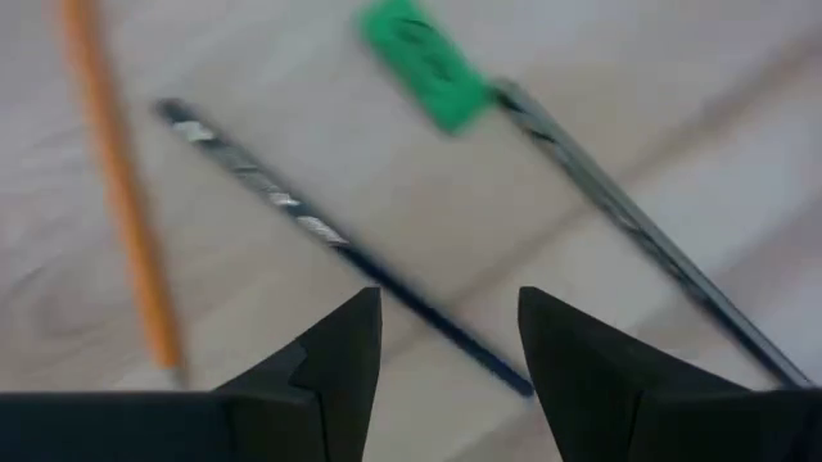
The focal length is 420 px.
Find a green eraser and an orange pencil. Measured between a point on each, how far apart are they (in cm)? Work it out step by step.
Green eraser: pixel (424, 64), depth ≈ 13.0 cm
Orange pencil: pixel (122, 193), depth ≈ 13.6 cm
Gap across the image ≈ 10.7 cm
Depth gap = 13.6 − 13.0 = 0.6 cm
Straight-line distance = √(gap across the image² + depth gap²) = √(10.7² + 0.6²) = 10.7 cm
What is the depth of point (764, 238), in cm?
14.0
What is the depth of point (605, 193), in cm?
13.8
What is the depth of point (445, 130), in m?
0.135
